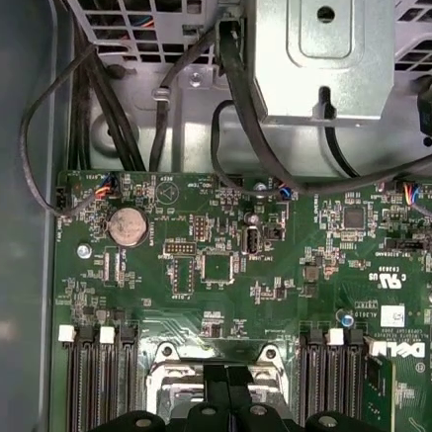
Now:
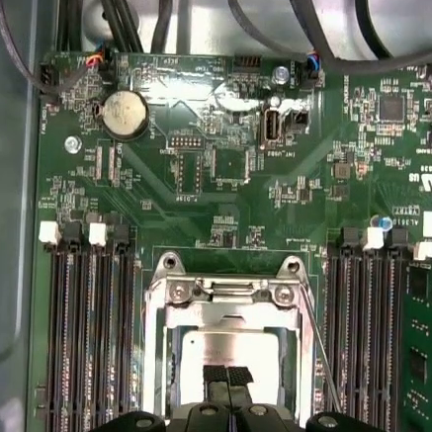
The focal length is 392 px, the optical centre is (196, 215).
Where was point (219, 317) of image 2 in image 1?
hidden
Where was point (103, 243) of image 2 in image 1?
[111, 341]
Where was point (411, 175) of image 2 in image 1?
[371, 275]
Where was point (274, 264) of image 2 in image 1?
[255, 351]
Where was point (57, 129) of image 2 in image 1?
[71, 237]
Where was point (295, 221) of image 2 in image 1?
[272, 315]
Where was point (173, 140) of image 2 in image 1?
[169, 247]
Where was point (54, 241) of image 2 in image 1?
[71, 340]
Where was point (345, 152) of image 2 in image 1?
[315, 256]
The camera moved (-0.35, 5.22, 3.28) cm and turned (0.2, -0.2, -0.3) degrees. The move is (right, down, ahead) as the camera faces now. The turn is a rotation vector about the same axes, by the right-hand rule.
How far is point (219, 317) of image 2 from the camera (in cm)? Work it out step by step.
In image 1: hidden, so can't triangulate
Depth ≈ 17.0 cm
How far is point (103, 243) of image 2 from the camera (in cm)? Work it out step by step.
In image 1: (111, 341)
Lens distortion: small
Without the rotation = (111, 341) rotated by (-0.2, 0.2, 0.3) degrees = (112, 342)
Shift in y = 342 - 243 = 99 px
Pixels from centre = 342 - 215 = 127 px
Depth = (focal length × move down - pixels from centre × move ahead) / shift = (392 × 5.22 - 127 × 3.28) / 99 = (2046.24 - 416.56) / 99 = 1629.68 / 99 = 16.5 cm
